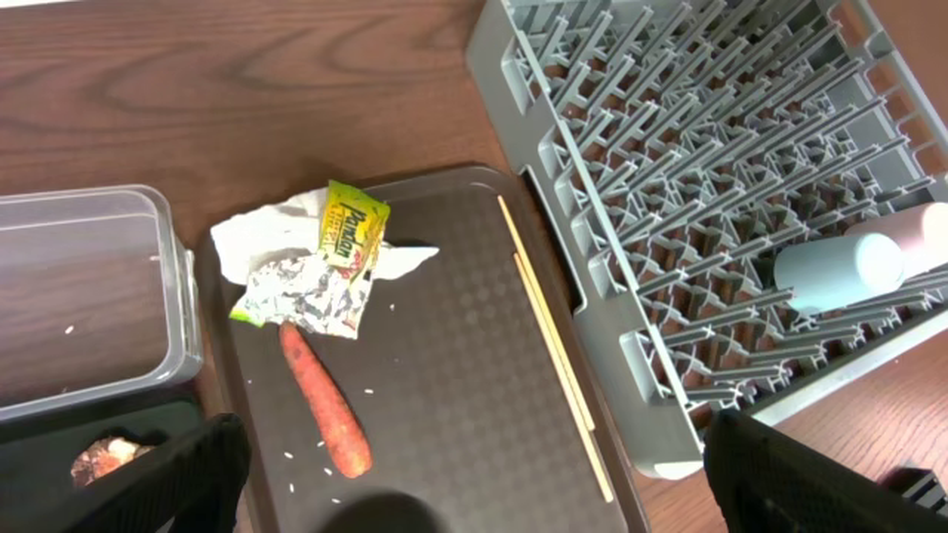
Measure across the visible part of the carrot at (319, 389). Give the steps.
Physical span ~ 13.1 cm
Edges: (286, 323), (361, 473)
Span in the image = sqrt((361 - 286)**2 + (473 - 323)**2) = 168 px
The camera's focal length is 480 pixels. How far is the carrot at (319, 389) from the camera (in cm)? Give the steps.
Distance from the camera = focal length * physical span / span in the image = 480 * 13.1 / 168 = 37.4 cm
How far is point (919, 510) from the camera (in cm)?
5.8
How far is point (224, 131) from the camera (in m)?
0.44
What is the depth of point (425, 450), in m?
0.40
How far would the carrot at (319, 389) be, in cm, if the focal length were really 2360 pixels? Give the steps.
Distance from the camera = focal length * physical span / span in the image = 2360 * 13.1 / 168 = 184.0 cm
